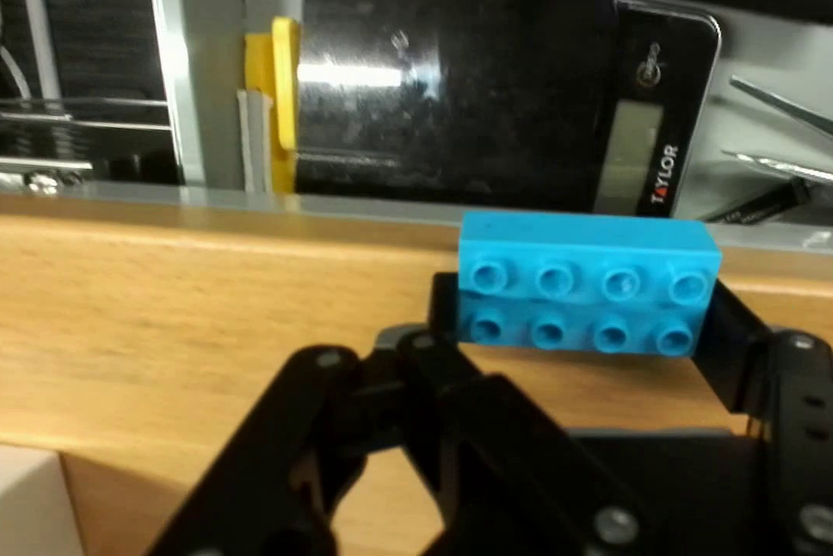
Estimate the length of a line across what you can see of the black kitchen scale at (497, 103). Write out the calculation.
Actual size ≈ 20.7 cm
Opposite edges: (299, 90), (699, 111)
Apparent size = sqrt((699 - 299)^2 + (111 - 90)^2) = 401 px
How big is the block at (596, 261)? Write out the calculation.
Actual size ≈ 6.4 cm
Opposite edges: (458, 254), (718, 268)
Apparent size = sqrt((718 - 458)^2 + (268 - 254)^2) = 260 px
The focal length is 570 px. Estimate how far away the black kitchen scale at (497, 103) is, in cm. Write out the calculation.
Distance = focal length * actual size / apparent size = 570 * 20.7 / 401 = 29.4 cm
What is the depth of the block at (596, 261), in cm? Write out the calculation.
Distance = focal length * actual size / apparent size = 570 * 6.4 / 260 = 14.0 cm
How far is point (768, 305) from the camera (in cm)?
17.5
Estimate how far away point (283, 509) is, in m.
0.078
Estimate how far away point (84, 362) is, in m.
0.224
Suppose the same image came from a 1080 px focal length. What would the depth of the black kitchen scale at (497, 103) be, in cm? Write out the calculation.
Distance = focal length * actual size / apparent size = 1080 * 20.7 / 401 = 55.8 cm
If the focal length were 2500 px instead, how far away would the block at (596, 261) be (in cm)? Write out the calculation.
Distance = focal length * actual size / apparent size = 2500 * 6.4 / 260 = 61.5 cm
